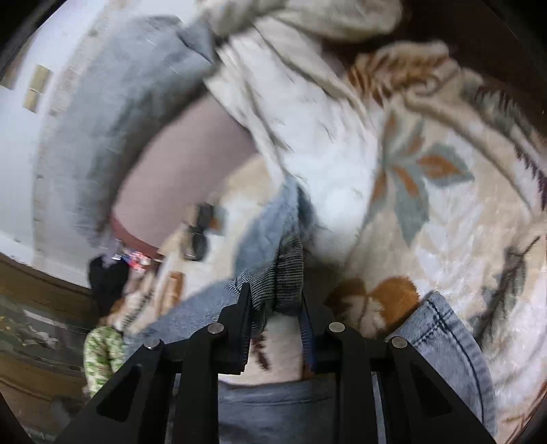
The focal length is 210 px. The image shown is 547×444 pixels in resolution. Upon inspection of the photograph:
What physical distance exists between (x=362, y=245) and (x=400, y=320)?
0.273 ft

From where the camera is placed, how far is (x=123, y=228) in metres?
0.46

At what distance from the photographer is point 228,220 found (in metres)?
0.34

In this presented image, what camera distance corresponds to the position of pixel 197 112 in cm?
31.5

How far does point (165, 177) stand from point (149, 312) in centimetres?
33.8

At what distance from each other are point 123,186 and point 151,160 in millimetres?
118

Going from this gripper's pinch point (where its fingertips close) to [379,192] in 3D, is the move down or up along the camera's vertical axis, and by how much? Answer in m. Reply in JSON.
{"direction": "up", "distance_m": 0.080}

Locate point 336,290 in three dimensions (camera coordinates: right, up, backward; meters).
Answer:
(0.065, -0.057, -0.201)

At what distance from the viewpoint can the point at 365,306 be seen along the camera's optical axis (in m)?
0.18

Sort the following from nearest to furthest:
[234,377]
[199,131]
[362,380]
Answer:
[362,380] < [234,377] < [199,131]

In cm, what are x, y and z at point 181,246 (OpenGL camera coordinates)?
(-19.5, -2.5, -41.3)

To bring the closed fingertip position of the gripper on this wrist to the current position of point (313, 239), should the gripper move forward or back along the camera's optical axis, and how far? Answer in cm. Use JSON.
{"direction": "forward", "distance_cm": 8.5}

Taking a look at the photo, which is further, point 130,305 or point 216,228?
point 130,305

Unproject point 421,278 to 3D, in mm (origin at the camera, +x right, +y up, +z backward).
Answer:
(131, -39, -147)

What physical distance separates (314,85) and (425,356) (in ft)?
1.08

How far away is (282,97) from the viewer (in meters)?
0.23

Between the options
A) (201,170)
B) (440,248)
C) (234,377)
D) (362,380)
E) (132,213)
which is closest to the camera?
(362,380)

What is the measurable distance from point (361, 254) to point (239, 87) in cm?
28.1

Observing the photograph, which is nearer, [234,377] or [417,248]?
[417,248]

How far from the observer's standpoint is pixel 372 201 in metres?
0.20

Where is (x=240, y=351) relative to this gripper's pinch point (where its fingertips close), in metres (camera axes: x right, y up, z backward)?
(-0.013, -0.007, 0.060)

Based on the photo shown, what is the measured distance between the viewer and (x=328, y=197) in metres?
0.21

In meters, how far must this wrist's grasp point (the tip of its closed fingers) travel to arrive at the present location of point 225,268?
0.20

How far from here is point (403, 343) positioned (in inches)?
2.40

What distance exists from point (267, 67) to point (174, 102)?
174 millimetres

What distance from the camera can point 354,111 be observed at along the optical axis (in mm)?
214

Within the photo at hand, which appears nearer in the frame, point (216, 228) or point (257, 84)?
point (257, 84)
